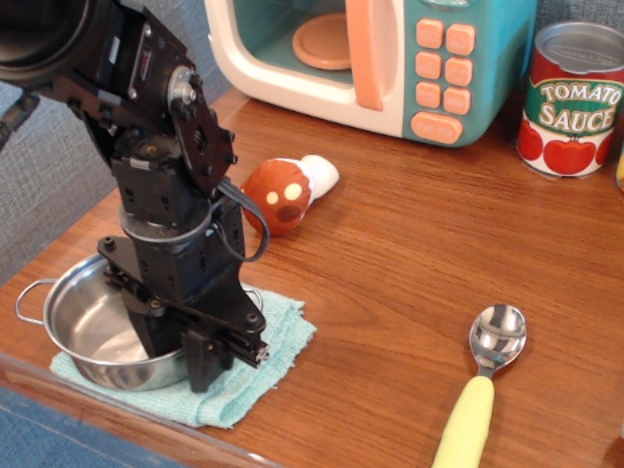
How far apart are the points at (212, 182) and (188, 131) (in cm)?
3.8
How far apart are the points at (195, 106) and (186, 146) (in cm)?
1.6
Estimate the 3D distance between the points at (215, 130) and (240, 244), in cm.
7.5
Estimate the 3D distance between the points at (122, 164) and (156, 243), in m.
0.04
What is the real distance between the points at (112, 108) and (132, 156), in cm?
5.4
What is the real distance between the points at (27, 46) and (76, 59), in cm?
1.3
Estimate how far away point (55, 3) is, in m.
0.23
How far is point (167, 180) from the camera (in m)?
0.33
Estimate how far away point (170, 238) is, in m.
0.35
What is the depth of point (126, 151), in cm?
33.4
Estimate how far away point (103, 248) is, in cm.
40.7
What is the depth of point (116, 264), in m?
0.42
